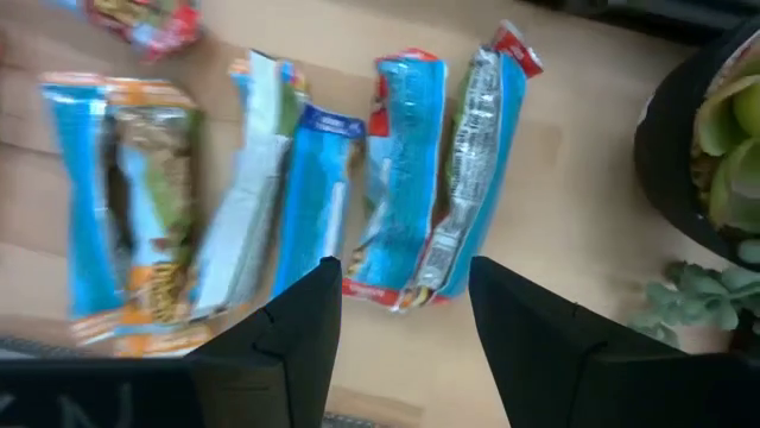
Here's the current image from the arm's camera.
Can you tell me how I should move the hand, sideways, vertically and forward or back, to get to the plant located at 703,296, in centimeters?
Right 12.3 centimeters, down 3.2 centimeters, forward 3.9 centimeters
